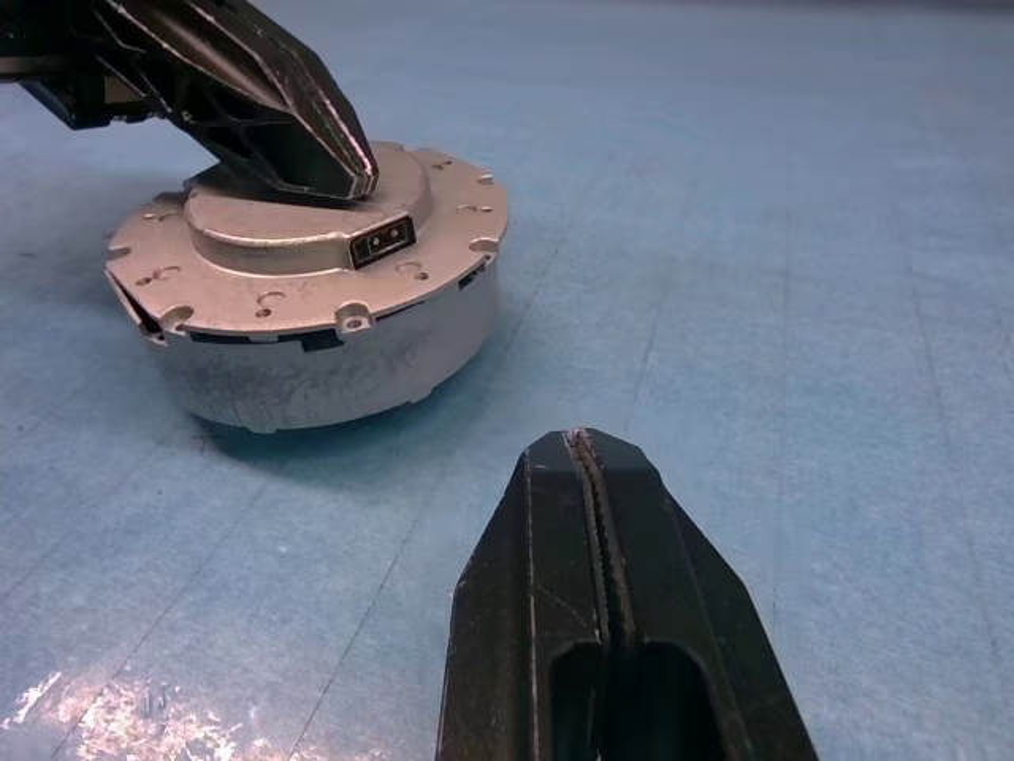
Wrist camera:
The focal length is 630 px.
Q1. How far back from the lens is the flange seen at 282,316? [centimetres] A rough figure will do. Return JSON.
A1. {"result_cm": 13}

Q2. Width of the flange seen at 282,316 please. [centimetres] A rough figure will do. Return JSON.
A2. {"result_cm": 5}

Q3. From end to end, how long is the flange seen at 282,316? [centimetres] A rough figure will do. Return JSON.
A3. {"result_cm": 8}

